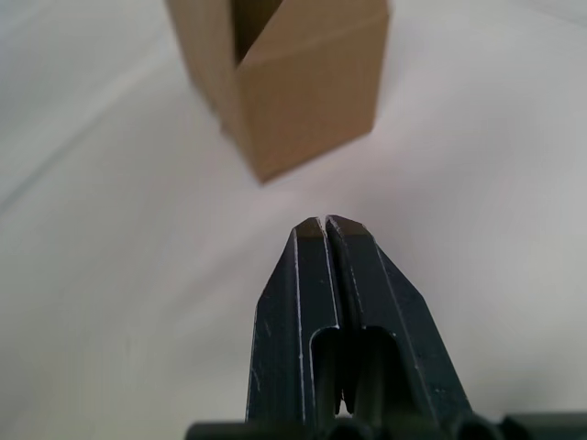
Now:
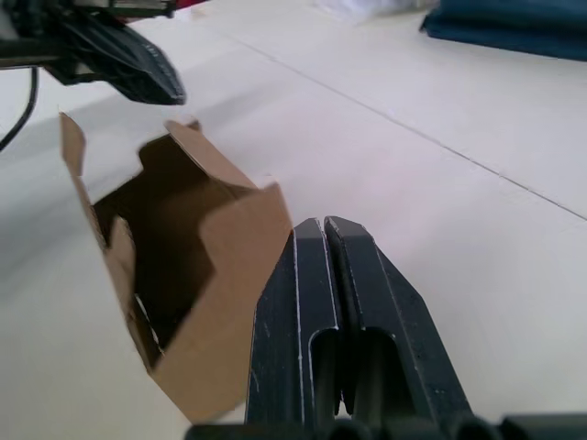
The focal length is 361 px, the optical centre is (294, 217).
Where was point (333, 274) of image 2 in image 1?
on the gripper
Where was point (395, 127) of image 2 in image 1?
out of view
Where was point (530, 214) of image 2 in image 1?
[556, 36]
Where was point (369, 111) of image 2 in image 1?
out of view
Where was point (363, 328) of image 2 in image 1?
on the gripper
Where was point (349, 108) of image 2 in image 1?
out of view
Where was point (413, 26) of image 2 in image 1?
out of view
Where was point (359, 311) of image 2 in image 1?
on the gripper
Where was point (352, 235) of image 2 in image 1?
on the gripper
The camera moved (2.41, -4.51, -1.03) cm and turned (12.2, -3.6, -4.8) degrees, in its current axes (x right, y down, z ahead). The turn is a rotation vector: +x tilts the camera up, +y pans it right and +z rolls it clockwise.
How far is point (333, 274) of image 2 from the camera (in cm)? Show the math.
In image 1: it moves with the camera, so can't triangulate
Estimated depth ≈ 6.9 cm
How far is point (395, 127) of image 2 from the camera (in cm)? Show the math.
In image 1: out of view, so can't triangulate
Estimated depth ≈ 30.5 cm
